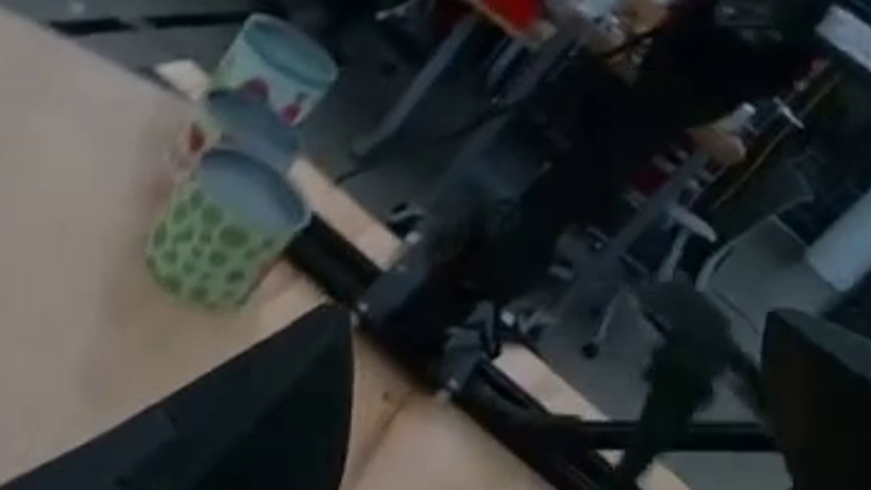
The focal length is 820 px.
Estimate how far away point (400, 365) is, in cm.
74.6
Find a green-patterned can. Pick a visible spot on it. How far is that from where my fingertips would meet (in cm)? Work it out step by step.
Where the fingertips would meet: pixel (572, 351), depth ≈ 11.0 cm
Green-patterned can: pixel (232, 217), depth ≈ 38.8 cm
Forward = object depth - fingertip depth = 38.8 - 11.0 = 27.8 cm
Right of the fingertips ≈ -13.7 cm
Down from the fingertips ≈ -1.5 cm
Straight-line distance = √(forward² + right² + down²) = √(27.8² + (-13.7)² + (-1.5)²) = 31.0 cm
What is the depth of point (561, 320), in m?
3.12
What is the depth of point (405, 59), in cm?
383.7
